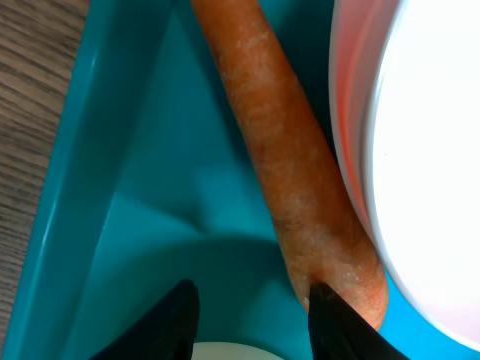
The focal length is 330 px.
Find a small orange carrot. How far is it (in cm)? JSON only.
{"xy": [330, 255], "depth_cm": 9.4}
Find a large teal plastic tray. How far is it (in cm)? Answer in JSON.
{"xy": [152, 218], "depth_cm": 11.0}
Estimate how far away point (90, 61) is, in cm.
8.0
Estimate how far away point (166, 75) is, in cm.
9.5
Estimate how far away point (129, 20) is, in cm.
8.2
